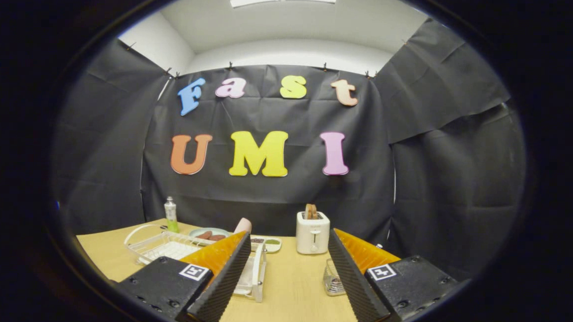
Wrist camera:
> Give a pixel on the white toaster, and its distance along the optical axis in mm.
column 312, row 232, 511 millimeters
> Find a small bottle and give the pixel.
column 170, row 214
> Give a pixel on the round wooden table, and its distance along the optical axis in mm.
not in the image
